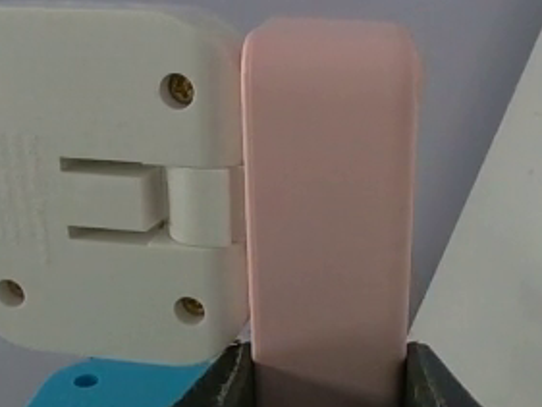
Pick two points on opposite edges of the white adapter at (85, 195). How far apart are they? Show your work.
True size: about 6.4 cm
Endpoints: (81, 5), (89, 354)
Apparent size = sqrt((89 - 81)^2 + (354 - 5)^2) = 349 px
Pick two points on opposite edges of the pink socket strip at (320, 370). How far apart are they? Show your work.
True size: about 2.6 cm
Endpoints: (255, 370), (402, 370)
Apparent size = 402 - 255 = 147 px
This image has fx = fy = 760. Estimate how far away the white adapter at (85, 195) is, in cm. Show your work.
Distance from the camera = focal length * true size / apparent size = 760 * 6.4 / 349 = 13.9 cm
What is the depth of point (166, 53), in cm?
12.3
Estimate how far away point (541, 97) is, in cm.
58.9
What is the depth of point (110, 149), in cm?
13.1
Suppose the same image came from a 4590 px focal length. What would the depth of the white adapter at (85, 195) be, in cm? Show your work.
Distance from the camera = focal length * true size / apparent size = 4590 * 6.4 / 349 = 84.2 cm
